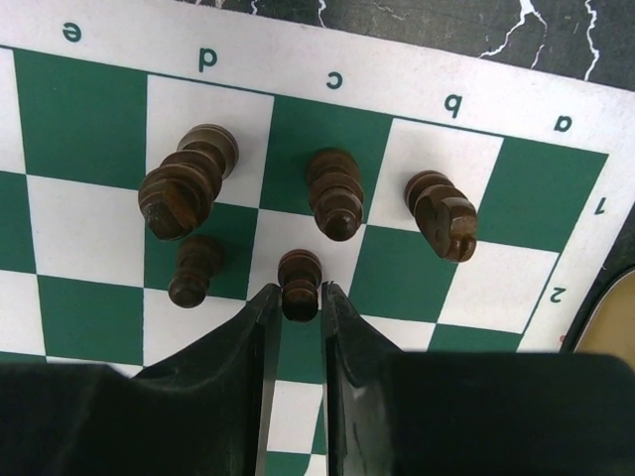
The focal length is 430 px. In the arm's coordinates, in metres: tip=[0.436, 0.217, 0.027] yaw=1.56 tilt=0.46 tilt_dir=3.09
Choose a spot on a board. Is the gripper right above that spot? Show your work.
Board: at (59, 89)
Going straight down, the gripper lands at: (298, 293)
Offset right in the image: about -0.068 m
Offset up in the image: about 0.067 m
Image right, in the arm's axes = (cos(yaw), sin(yaw)) = (cos(1.56), sin(1.56)) = (0.011, 1.000)
Image up, in the arm's axes = (-sin(yaw), cos(yaw)) = (-1.000, 0.011)
Move = offset right * image right + offset up * image up = -0.068 * (0.011, 1.000) + 0.067 * (-1.000, 0.011) = (-0.068, -0.067) m
Goal = tip + move = (0.436, 0.217) + (-0.068, -0.067) = (0.368, 0.150) m
Distance to move = sqrt((-0.068)^2 + (-0.067)^2) = 0.095 m
Lined up (within 0.02 m)? 0.095 >= 0.02, so no
